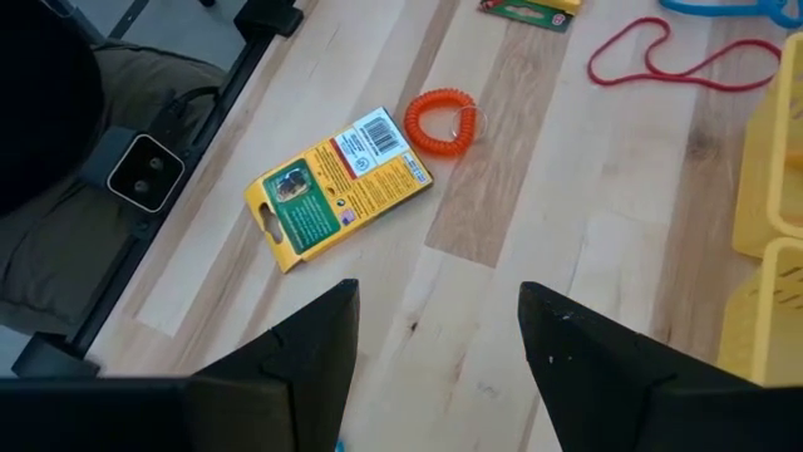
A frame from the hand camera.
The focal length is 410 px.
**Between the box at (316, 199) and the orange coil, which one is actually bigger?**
The box

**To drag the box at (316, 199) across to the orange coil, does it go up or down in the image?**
Up

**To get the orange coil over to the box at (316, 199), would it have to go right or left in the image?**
Left

